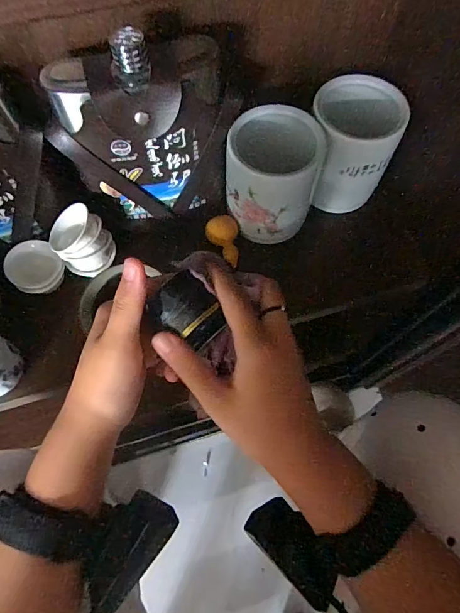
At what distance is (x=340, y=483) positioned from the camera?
24.5cm

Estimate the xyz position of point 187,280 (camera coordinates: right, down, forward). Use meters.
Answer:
(-0.028, -0.017, 0.258)

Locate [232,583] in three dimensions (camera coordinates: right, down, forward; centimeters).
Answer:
(0.5, 49.4, 69.3)

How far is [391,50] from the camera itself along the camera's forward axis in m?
0.401

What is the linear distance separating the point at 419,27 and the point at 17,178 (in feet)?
1.354

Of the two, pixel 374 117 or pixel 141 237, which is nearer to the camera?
pixel 374 117

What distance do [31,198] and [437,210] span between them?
16.86 inches

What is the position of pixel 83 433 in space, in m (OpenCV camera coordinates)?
(-0.090, 0.079, 0.241)

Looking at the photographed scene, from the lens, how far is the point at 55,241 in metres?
0.415

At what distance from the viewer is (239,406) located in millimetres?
241

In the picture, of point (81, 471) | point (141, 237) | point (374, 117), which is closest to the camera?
point (81, 471)

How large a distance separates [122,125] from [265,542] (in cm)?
34.5

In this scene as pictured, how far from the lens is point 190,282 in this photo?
258mm

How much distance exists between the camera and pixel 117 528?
268mm

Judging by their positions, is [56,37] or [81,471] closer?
[81,471]

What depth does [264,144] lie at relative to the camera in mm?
381

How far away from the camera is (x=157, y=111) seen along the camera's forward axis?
1.071ft

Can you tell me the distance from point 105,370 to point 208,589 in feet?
2.098

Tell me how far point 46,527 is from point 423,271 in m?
0.438

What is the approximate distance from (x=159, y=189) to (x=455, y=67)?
1.042 ft

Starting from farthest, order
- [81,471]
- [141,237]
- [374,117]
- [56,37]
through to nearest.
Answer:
[141,237], [374,117], [56,37], [81,471]

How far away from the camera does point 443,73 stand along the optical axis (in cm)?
39.1

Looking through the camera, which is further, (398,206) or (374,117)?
(398,206)
